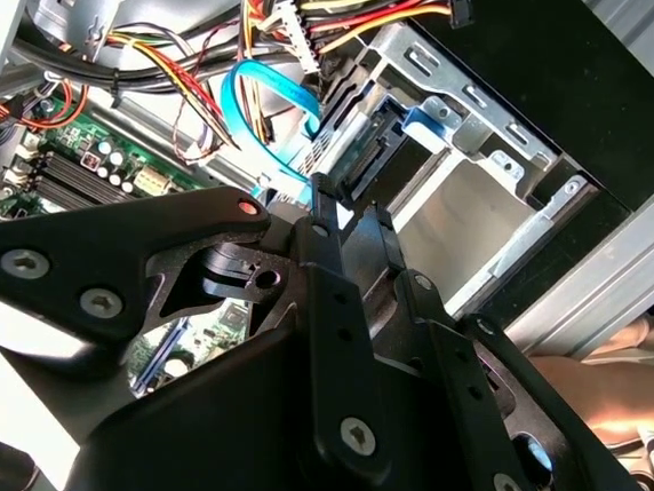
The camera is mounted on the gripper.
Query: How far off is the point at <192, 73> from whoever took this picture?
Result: 241 millimeters.
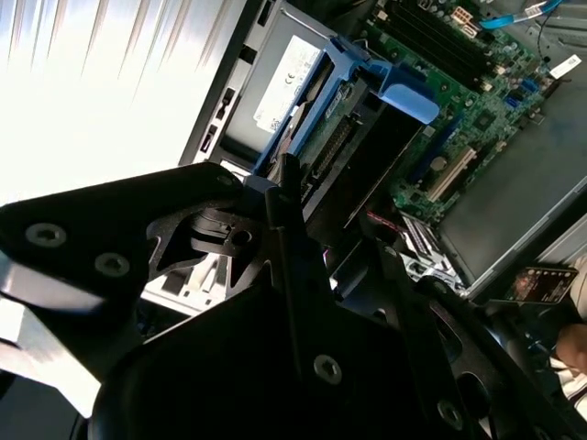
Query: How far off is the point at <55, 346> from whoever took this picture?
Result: 64 millimeters.
